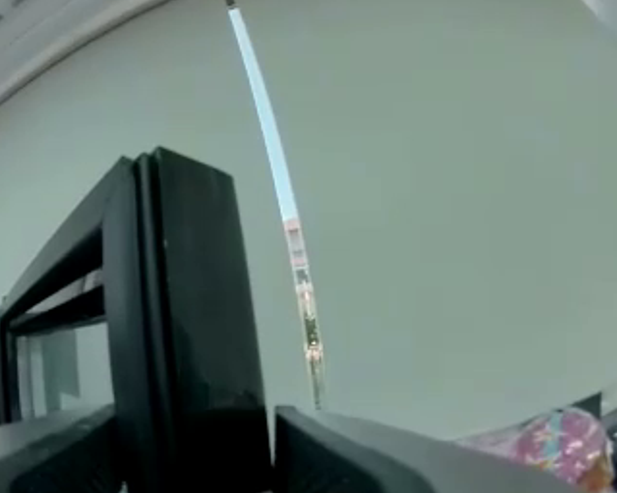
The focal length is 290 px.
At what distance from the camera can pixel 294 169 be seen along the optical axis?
867mm

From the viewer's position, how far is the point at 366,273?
0.795 m

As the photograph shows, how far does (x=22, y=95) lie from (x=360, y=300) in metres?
2.053

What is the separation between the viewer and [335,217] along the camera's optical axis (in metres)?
0.830

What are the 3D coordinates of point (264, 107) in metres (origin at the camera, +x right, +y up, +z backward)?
(-0.124, 0.460, -0.922)

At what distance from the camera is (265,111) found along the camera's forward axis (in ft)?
3.018

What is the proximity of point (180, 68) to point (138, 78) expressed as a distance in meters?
0.205

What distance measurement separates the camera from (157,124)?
36.53 inches

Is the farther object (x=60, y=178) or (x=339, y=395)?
(x=60, y=178)

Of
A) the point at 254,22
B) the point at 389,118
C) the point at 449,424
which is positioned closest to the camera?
the point at 449,424

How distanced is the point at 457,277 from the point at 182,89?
108.3 centimetres

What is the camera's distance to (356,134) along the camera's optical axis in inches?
34.86

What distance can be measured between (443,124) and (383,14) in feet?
1.703

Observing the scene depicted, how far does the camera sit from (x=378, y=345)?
2.478 ft

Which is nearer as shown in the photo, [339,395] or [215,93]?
[339,395]

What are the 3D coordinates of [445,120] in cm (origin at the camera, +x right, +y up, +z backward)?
(43.1, 37.0, -88.8)

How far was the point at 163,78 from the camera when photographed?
0.982 meters

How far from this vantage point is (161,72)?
3.244ft

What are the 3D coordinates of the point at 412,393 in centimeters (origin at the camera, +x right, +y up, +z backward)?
(28.2, -36.0, -72.8)

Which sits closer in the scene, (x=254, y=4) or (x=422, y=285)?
(x=422, y=285)

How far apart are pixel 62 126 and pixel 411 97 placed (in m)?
1.419

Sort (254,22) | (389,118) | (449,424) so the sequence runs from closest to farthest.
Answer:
(449,424)
(389,118)
(254,22)

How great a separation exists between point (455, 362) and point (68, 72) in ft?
6.615
